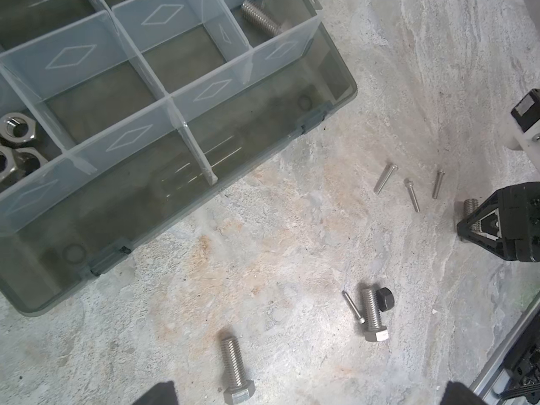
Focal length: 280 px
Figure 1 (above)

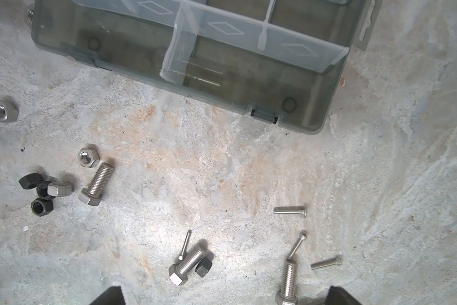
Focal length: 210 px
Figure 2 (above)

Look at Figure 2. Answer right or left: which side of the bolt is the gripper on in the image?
Right
